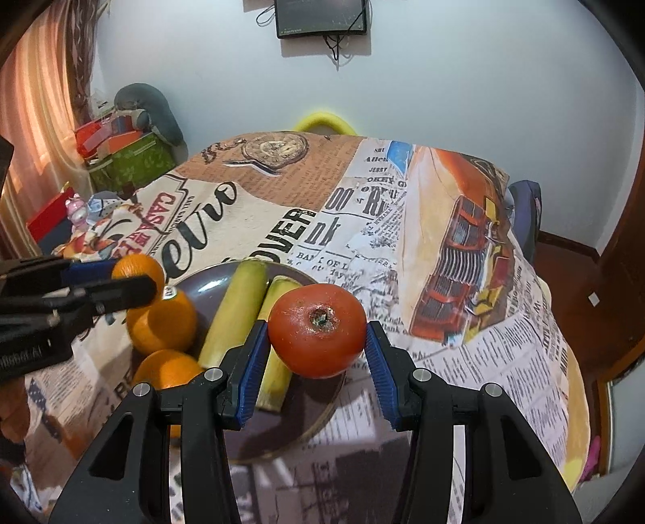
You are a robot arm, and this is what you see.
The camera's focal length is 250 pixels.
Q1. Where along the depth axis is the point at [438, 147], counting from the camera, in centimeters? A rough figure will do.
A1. About 101 cm.

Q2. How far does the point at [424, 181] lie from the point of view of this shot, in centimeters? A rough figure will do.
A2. About 35 cm.

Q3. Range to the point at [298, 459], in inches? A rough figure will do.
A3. About 5 in.

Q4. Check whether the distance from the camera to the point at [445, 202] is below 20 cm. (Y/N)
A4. N.

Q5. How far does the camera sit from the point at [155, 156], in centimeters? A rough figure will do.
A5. About 118 cm.

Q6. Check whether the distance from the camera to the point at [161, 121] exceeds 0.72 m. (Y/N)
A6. Y.

